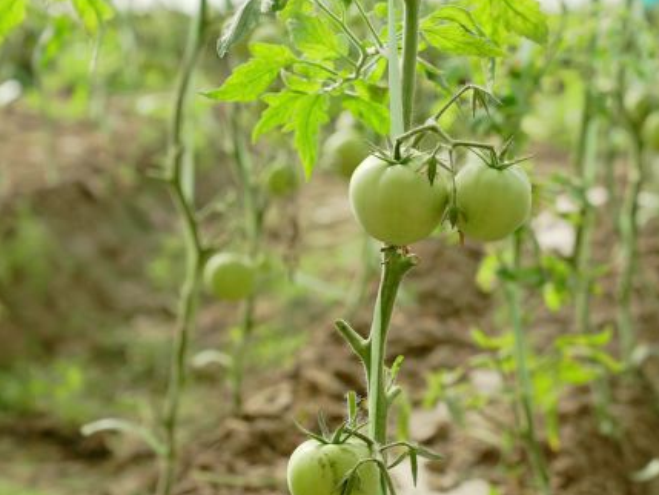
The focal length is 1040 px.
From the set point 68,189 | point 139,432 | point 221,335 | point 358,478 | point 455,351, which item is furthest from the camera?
point 68,189

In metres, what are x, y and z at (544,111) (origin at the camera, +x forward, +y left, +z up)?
(4.93, -1.03, 0.65)

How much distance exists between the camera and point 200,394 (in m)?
3.41

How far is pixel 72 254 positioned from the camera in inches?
169

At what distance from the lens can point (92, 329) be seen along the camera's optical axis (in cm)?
402

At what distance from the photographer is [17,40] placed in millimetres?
4451

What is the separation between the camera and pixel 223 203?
2108 millimetres

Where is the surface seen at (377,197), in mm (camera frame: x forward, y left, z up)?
(1013, -46, 49)

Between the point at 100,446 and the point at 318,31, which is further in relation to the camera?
the point at 100,446

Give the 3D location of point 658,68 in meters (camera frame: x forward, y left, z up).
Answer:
(2.44, -0.78, 0.43)

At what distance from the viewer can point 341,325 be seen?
110cm

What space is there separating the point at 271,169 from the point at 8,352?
1.75 metres

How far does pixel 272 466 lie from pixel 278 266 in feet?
5.50

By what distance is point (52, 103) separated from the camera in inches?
212

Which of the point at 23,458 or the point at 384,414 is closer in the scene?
the point at 384,414

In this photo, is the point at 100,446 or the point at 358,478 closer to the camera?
the point at 358,478

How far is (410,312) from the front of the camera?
295 centimetres

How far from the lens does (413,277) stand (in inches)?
127

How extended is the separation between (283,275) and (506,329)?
1.09m

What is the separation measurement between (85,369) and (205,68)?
2.17 m

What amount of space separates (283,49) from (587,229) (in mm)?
1504

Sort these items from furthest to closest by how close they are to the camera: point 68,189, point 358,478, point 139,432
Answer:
1. point 68,189
2. point 139,432
3. point 358,478

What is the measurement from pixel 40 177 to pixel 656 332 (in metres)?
2.75
